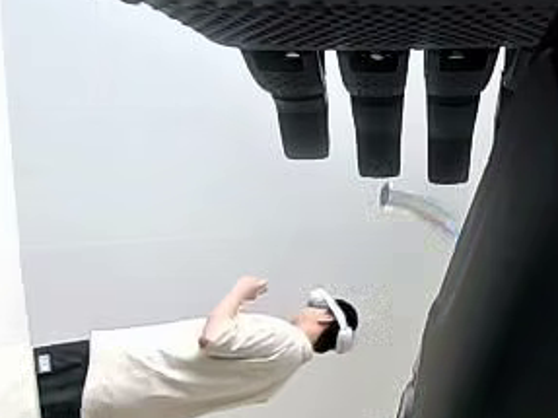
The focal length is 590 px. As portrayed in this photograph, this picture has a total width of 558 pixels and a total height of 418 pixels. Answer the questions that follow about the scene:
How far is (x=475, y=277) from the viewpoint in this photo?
6.5cm

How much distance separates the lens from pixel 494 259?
0.061 m

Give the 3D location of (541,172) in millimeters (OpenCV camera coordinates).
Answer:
(25, -3, 54)

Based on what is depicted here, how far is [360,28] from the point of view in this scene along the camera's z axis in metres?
0.078

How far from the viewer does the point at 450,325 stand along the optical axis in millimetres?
70

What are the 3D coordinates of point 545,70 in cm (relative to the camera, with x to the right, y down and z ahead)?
(2.6, -1.4, 5.4)

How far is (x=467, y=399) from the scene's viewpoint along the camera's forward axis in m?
0.069

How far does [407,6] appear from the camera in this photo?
0.205 ft

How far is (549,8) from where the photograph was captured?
0.194 feet

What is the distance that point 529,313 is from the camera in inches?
2.33

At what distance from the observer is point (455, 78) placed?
125 mm

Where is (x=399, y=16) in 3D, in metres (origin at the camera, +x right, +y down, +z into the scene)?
(0.014, -0.023, 0.069)
